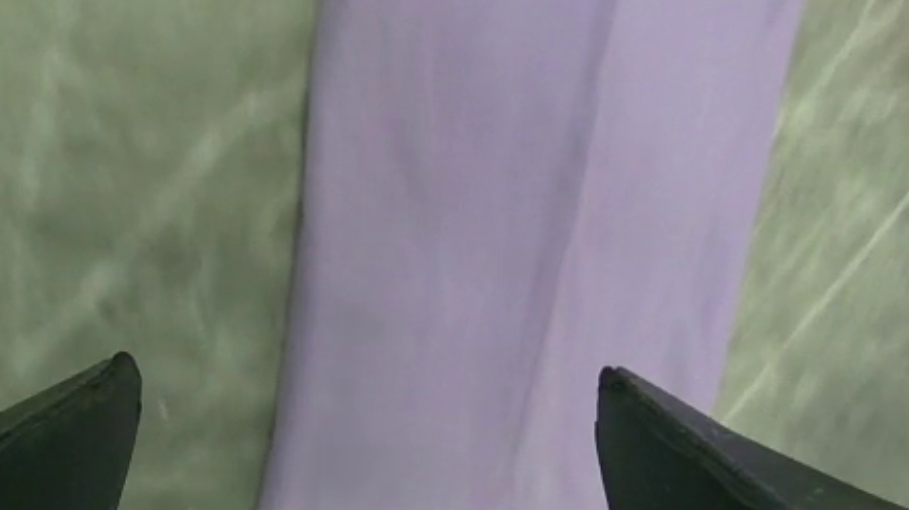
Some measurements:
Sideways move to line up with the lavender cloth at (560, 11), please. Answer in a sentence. Lining my fingers up with the lavender cloth at (560, 11) takes a sideways move of 2.5 in to the right.
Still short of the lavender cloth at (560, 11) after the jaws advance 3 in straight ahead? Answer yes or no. Yes
